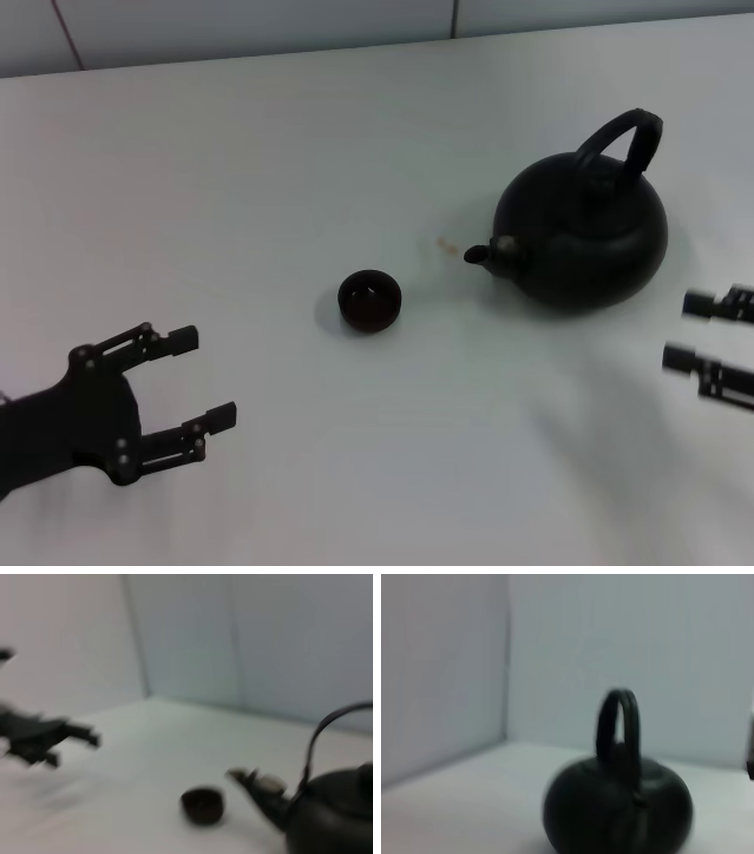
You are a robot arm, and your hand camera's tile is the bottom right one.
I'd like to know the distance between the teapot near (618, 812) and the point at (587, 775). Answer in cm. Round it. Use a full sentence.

The distance separating the teapot near (618, 812) and the point at (587, 775) is roughly 5 centimetres.

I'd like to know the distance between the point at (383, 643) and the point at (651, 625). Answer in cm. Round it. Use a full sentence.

The distance separating the point at (383, 643) and the point at (651, 625) is roughly 40 centimetres.

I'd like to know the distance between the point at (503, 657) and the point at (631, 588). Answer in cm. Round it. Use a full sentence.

The distance separating the point at (503, 657) and the point at (631, 588) is roughly 23 centimetres.

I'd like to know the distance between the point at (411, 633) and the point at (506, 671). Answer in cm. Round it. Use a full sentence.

The distance separating the point at (411, 633) and the point at (506, 671) is roughly 26 centimetres.

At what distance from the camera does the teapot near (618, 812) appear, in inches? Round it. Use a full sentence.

Relative to the camera, the teapot near (618, 812) sits at a depth of 17 inches.

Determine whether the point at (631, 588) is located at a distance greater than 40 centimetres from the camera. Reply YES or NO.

YES

